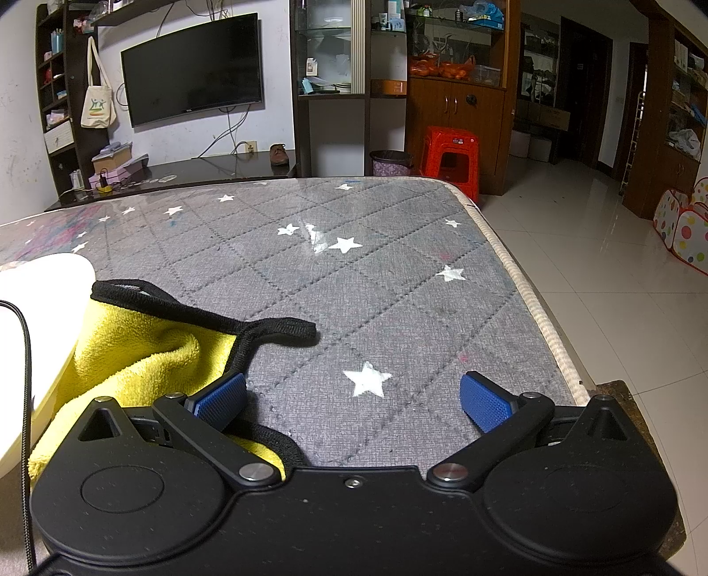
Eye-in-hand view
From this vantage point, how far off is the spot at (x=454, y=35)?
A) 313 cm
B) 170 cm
B
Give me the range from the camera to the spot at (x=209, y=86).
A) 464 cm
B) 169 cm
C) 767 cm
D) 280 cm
B
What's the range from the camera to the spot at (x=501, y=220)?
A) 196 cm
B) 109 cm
A
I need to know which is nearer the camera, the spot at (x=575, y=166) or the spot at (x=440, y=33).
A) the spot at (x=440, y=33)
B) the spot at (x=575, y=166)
A
